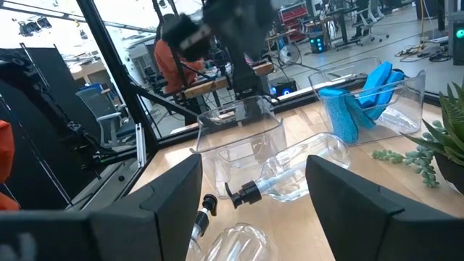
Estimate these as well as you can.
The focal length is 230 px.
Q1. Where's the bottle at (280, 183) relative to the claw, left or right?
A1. right

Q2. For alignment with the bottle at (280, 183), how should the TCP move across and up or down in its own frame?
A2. 6.4cm right, 14.5cm down

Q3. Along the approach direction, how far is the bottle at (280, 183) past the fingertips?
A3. around 20.7cm

